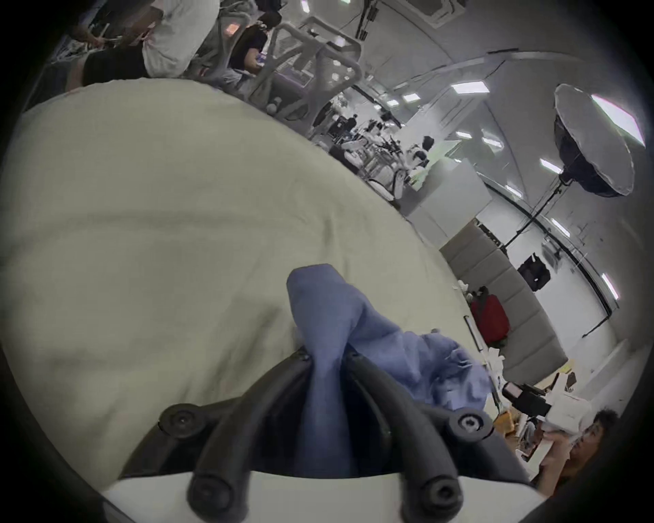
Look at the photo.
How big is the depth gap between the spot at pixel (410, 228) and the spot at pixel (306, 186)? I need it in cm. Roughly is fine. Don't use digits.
fifty-nine centimetres

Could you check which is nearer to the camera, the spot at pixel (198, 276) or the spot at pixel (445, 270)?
the spot at pixel (198, 276)

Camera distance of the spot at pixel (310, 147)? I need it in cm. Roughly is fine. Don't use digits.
seventy-four centimetres

